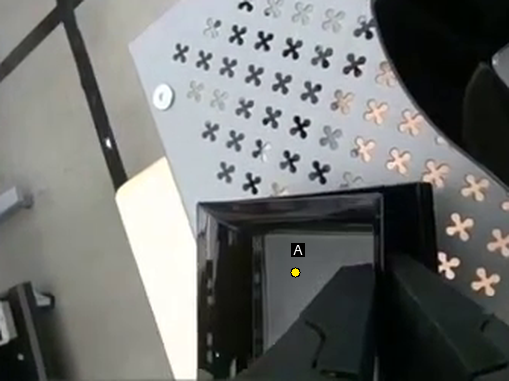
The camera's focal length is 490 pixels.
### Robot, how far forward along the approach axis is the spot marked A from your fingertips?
Still 16 mm.

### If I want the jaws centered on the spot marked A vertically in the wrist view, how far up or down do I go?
9 mm down in the tool frame.

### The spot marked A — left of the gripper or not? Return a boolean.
true

